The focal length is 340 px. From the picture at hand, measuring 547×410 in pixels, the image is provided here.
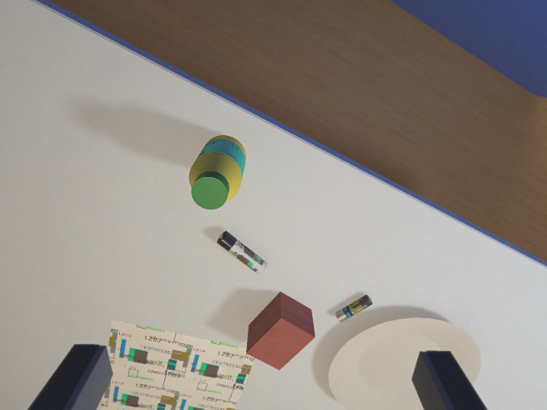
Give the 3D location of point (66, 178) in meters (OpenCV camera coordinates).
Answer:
(-0.230, -0.030, 0.382)

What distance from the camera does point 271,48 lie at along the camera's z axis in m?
0.92

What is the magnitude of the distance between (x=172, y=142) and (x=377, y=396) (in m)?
0.48

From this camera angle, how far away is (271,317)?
16.98 inches

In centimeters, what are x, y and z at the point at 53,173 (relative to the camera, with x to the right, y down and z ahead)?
(-24.3, -3.5, 38.0)

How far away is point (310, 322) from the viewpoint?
0.44m

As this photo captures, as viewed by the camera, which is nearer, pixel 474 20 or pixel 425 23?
pixel 474 20

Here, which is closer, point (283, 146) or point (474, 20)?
point (283, 146)

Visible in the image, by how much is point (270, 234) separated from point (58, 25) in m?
0.29

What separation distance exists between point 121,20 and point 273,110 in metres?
0.46

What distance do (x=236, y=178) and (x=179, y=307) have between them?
24.8cm

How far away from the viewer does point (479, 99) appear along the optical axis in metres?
0.98

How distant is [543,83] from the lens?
0.82 m

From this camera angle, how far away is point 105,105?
0.35 meters

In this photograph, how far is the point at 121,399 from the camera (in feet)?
1.81

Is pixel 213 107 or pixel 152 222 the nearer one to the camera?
pixel 213 107

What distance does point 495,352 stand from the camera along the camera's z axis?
0.50 m
